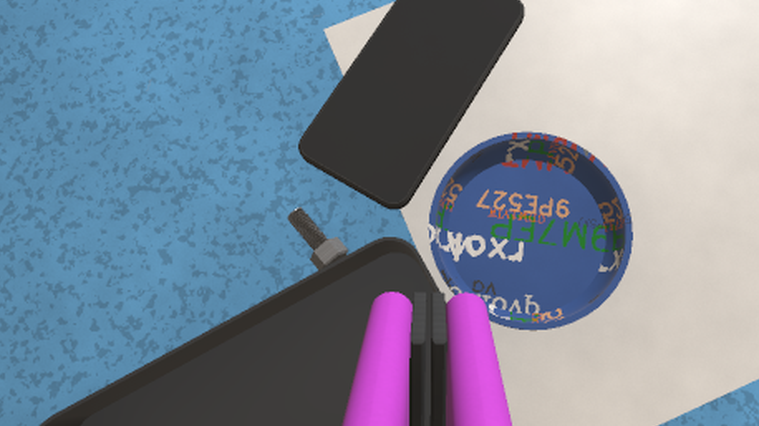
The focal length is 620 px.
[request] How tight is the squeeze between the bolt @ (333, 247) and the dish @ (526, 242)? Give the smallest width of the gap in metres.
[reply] 0.04
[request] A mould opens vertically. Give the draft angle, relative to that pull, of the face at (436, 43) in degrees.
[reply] 90
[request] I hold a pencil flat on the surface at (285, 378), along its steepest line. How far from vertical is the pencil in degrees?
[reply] 90
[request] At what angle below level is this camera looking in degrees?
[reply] 74
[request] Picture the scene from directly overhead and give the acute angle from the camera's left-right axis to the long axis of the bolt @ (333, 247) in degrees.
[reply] 50
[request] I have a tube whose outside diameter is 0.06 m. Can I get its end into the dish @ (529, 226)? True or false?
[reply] True.
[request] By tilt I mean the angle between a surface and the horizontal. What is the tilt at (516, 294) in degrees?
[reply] 0
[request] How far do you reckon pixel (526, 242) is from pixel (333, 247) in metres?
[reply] 0.10
